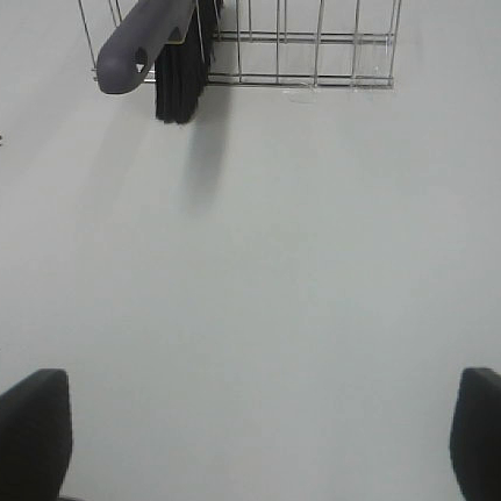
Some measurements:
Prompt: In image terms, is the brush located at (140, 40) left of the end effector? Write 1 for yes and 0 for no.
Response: 1

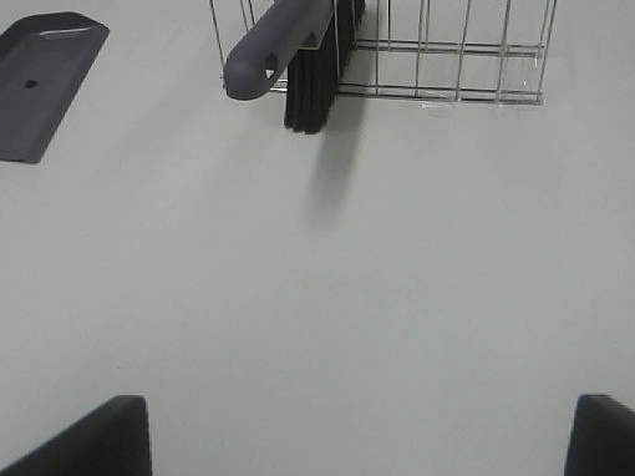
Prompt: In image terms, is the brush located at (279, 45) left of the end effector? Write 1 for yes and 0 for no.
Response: 1

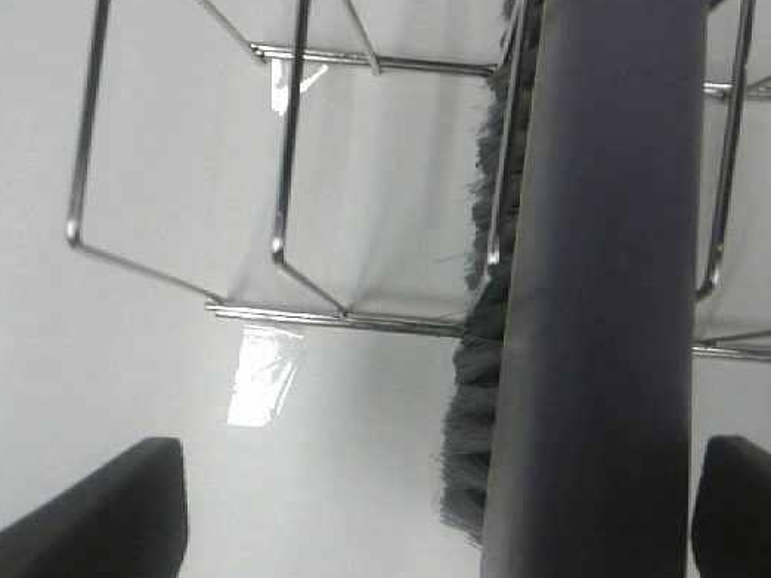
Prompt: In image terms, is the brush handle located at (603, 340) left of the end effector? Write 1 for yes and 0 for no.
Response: 0

